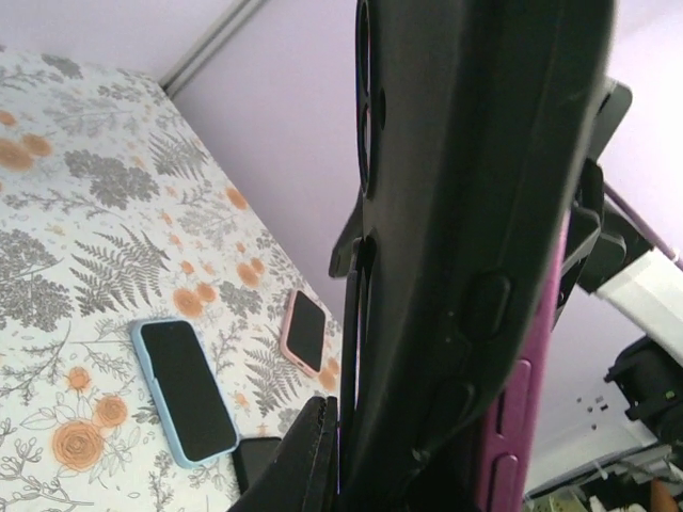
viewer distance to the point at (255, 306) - 664 millimeters
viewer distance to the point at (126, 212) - 563 millimeters
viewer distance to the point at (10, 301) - 388 millimeters
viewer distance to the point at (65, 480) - 343 millimeters
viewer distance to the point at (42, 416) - 356 millimeters
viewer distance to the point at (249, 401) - 544 millimeters
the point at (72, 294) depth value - 439 millimeters
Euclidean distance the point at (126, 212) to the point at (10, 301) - 198 millimeters
